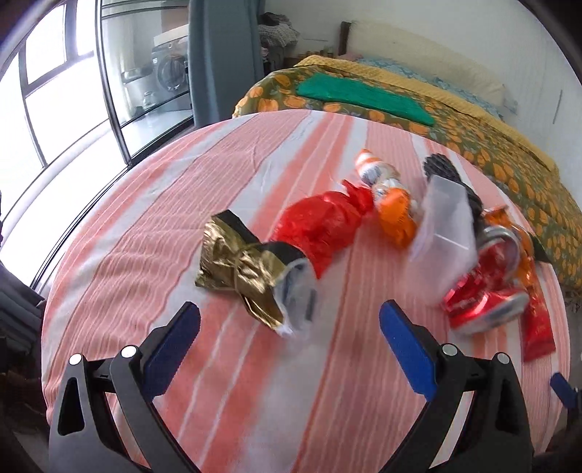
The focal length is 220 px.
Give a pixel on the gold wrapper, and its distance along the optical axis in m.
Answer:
(236, 267), 0.119 m

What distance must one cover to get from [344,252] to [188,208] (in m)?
0.142

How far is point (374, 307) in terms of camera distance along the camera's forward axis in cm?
13.7

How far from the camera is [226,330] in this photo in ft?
0.405

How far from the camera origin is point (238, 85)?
1.365 m

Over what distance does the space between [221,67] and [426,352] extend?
1762 mm

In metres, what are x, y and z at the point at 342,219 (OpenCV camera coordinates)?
(0.035, -0.016, 0.146)

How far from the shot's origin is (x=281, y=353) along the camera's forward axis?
0.117 meters

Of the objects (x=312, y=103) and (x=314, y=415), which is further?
(x=312, y=103)

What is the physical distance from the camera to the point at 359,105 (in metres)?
0.413

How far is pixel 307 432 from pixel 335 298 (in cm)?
8.7

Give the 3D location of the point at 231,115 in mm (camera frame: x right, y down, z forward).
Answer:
(-458, -992, 1474)

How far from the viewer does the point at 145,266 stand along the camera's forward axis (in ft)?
0.482

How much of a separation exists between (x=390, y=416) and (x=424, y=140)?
427 millimetres

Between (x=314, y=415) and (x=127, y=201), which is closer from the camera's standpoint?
(x=314, y=415)

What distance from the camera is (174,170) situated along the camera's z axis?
231 millimetres

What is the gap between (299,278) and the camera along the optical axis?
4.06 inches

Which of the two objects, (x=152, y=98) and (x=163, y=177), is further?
(x=152, y=98)
